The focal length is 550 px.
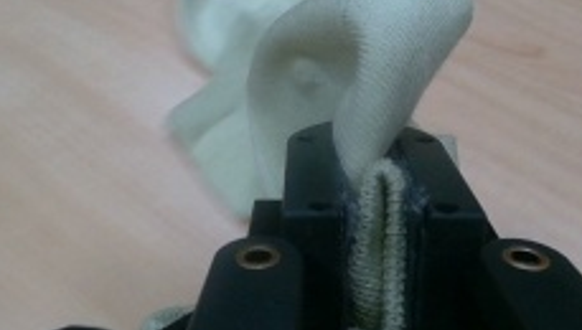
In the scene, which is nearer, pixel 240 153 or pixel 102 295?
pixel 102 295

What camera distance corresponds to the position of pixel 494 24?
0.266 meters

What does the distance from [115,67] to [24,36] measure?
5.1 cm

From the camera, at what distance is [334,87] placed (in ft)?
0.372

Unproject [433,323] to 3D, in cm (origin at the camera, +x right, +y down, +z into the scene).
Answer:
(2.1, 2.3, 8.0)

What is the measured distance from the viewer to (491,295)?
6.8 centimetres

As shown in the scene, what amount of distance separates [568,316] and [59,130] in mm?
218

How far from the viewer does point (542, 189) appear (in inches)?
8.61

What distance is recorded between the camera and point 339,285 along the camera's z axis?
0.263 ft

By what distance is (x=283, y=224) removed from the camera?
0.079 metres

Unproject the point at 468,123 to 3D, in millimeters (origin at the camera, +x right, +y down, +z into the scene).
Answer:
(77, -18, 235)

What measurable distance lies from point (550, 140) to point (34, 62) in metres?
0.232

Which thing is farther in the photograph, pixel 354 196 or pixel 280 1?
pixel 280 1

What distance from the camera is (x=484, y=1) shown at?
10.79 inches

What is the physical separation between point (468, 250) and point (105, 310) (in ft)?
0.503

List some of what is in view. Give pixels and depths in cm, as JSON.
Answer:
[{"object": "cloth", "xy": [377, 72], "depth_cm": 9.4}]

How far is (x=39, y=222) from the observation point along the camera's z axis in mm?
213

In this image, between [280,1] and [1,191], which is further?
[280,1]
